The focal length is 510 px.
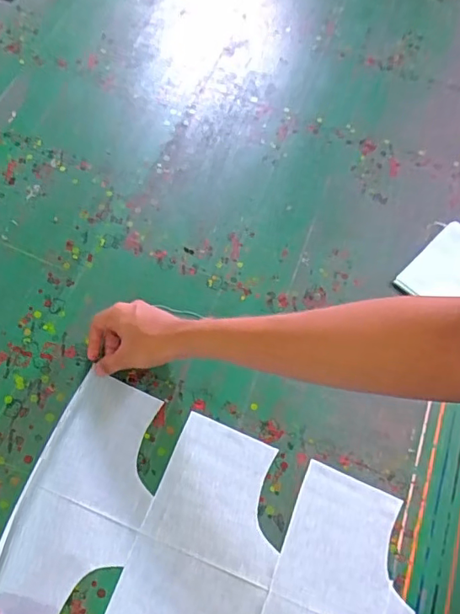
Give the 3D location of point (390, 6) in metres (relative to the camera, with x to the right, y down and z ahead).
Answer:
(0.297, -0.568, 1.131)

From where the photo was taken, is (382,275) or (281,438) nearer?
(281,438)

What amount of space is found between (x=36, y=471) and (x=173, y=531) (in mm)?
172

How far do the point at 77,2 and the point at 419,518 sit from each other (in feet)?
3.498

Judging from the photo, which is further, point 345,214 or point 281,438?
point 345,214

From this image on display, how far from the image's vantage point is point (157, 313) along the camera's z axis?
1.965 feet

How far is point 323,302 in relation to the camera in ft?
2.452

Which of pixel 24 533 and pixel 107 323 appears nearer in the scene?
pixel 24 533

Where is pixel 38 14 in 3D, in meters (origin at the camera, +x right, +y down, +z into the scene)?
(-0.367, -0.544, 1.000)

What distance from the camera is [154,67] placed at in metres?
0.976

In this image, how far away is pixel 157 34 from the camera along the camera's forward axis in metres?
1.010

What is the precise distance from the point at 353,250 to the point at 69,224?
16.47 inches

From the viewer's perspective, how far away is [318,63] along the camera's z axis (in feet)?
3.355

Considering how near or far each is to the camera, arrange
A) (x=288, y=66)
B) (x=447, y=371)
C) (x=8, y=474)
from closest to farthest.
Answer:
1. (x=447, y=371)
2. (x=8, y=474)
3. (x=288, y=66)

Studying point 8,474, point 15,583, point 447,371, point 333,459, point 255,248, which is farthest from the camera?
point 255,248

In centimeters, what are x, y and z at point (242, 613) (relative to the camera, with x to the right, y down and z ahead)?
(1.4, 33.0, 51.4)

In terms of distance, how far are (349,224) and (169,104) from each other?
37.5cm

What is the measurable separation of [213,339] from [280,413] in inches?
6.95

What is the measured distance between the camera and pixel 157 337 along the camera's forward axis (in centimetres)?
55.4

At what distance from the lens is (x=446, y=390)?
0.439m

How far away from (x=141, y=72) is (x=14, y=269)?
0.475m

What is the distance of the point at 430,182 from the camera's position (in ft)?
2.956

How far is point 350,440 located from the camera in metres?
0.642
